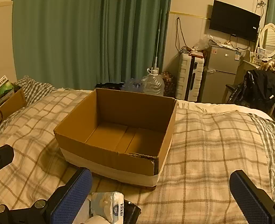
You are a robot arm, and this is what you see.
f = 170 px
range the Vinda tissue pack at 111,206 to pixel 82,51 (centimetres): 186.0
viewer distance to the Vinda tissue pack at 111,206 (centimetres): 21.3
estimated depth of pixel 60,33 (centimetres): 124.9
